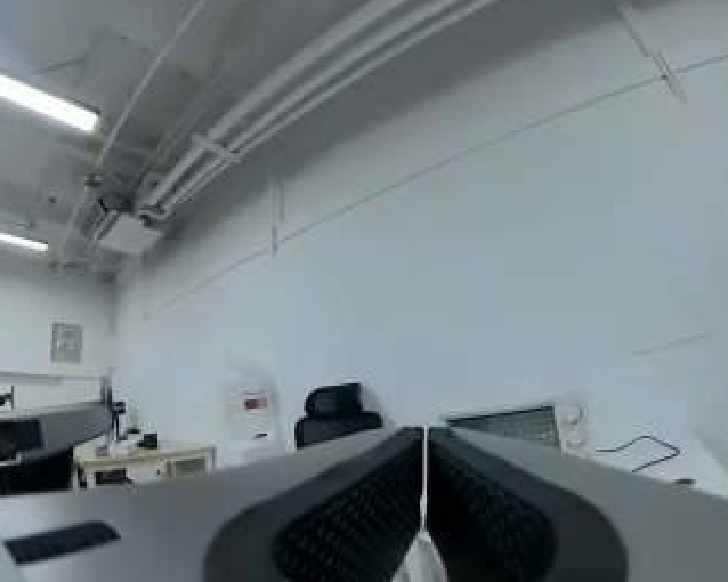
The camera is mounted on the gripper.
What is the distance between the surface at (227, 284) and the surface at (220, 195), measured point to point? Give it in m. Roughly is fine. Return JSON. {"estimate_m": 0.9}
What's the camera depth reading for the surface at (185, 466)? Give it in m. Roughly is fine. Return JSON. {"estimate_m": 2.7}
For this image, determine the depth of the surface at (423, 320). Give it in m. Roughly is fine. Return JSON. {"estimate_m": 1.5}
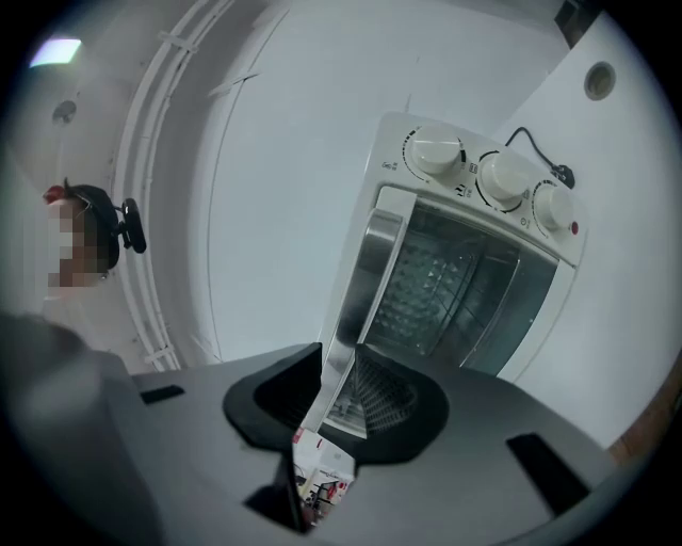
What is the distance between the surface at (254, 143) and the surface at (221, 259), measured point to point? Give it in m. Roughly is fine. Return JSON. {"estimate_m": 0.7}
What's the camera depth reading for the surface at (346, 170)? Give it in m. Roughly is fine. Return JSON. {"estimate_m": 0.5}
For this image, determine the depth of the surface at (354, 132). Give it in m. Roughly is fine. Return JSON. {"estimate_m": 0.5}
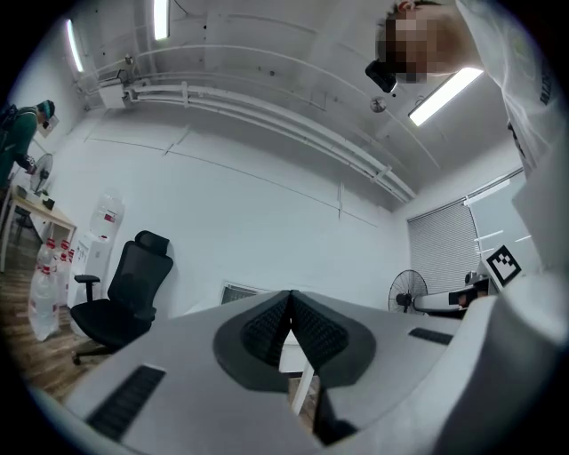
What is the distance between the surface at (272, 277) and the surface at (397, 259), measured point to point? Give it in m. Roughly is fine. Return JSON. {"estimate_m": 2.0}
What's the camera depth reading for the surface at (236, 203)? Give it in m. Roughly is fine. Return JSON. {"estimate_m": 1.3}
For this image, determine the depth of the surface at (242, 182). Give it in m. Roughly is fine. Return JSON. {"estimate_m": 1.4}
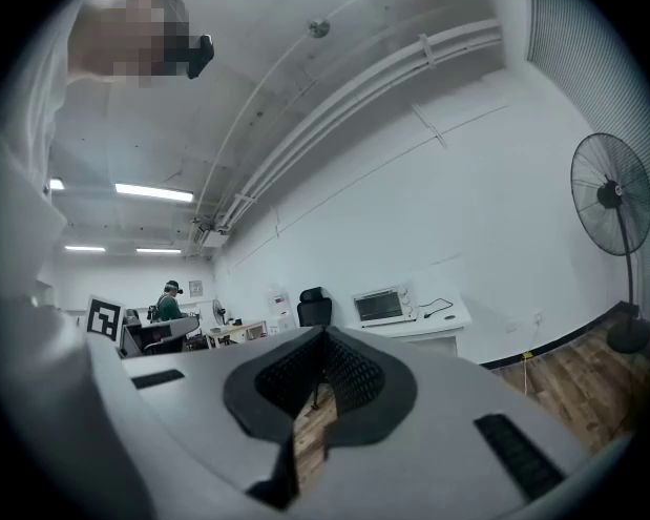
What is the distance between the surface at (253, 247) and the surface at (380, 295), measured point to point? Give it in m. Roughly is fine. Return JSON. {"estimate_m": 2.8}
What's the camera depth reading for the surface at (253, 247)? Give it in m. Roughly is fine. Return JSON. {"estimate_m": 3.0}
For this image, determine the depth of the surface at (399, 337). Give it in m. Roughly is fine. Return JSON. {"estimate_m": 0.8}
